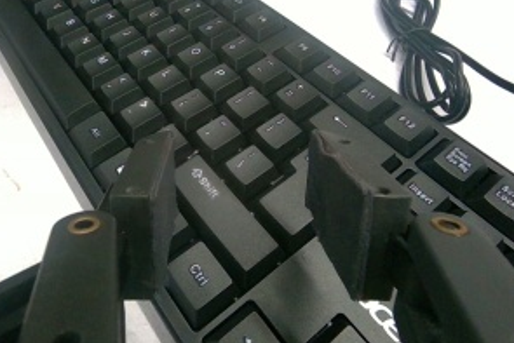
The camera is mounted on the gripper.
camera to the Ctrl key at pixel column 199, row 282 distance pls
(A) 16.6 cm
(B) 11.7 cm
(B)
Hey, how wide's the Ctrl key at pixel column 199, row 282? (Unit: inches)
0.7 in
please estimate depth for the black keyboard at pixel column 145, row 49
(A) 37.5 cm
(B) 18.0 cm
(B)
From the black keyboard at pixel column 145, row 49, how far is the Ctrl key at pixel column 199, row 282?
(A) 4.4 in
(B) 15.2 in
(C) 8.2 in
(A)
